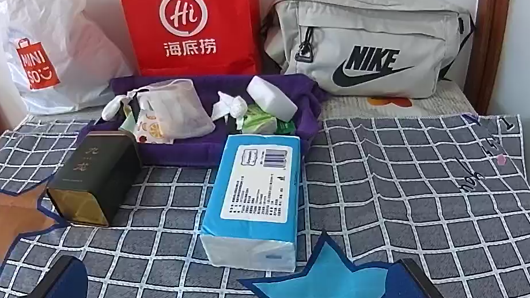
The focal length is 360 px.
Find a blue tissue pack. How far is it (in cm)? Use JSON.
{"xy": [250, 214], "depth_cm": 33.6}
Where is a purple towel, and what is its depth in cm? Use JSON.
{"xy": [193, 151], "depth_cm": 46.8}
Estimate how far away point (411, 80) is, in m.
0.56
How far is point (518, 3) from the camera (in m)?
0.48
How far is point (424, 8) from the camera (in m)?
0.51
